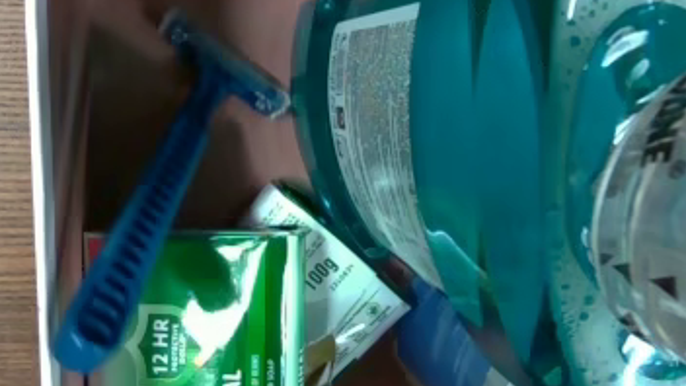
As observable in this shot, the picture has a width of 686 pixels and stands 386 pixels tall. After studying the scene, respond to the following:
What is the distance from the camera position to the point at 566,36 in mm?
75

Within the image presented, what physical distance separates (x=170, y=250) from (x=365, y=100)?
59 millimetres

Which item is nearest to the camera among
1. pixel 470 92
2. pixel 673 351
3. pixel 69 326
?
pixel 673 351

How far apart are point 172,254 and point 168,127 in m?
0.057

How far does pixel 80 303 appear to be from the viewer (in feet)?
0.377

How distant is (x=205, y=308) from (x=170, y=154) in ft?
0.136

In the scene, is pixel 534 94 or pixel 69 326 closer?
pixel 534 94

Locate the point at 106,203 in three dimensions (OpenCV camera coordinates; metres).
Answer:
(-0.074, 0.003, 0.190)

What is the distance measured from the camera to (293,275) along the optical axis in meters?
0.156

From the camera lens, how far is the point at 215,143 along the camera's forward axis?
197 mm

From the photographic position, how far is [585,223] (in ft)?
0.242

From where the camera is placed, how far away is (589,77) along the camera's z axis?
74 millimetres

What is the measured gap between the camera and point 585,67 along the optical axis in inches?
2.93

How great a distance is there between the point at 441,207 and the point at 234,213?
4.50 inches

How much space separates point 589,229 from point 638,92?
0.051ft

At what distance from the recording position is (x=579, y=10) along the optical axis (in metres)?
0.074

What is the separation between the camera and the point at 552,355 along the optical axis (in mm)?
86

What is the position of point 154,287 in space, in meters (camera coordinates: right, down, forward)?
(-0.045, 0.023, 0.147)

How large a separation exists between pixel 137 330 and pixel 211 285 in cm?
2.1

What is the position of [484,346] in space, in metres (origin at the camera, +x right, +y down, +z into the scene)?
(0.024, 0.026, 0.108)

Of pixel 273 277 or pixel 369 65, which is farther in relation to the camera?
pixel 273 277

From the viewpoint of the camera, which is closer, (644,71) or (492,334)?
(644,71)

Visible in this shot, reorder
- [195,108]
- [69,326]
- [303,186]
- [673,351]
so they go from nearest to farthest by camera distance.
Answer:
[673,351], [69,326], [195,108], [303,186]
